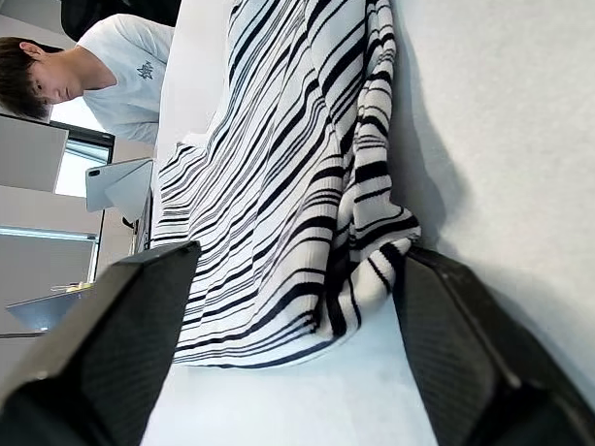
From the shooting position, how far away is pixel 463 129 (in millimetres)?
87

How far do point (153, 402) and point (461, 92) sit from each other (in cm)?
12.0

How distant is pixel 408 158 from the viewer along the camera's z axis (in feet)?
0.332

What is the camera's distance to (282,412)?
13.5cm

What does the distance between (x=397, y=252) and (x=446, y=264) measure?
1.2 centimetres

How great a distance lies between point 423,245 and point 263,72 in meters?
0.157

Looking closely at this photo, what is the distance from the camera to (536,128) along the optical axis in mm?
71

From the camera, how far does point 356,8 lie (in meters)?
0.117

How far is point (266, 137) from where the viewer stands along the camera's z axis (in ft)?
0.587

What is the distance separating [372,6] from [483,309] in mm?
119

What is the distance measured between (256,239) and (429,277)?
11.3cm

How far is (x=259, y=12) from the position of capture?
19.3 cm

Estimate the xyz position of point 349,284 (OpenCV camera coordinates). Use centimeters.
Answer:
(1.5, 1.8, 8.3)

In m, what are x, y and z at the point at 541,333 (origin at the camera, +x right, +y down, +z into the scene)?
(0.055, 0.025, 0.064)

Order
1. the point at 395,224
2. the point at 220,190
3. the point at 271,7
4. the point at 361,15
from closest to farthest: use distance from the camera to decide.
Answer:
the point at 395,224
the point at 361,15
the point at 271,7
the point at 220,190

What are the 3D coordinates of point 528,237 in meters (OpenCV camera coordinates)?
(0.055, 0.003, 0.069)

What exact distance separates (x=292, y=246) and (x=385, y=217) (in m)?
0.030

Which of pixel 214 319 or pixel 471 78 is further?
pixel 214 319

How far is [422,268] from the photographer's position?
71mm

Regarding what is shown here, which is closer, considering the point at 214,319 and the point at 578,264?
the point at 578,264

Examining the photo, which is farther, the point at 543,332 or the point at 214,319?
the point at 214,319

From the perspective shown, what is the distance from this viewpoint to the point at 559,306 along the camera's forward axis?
62 mm

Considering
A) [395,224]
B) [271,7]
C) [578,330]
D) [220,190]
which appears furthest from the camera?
[220,190]
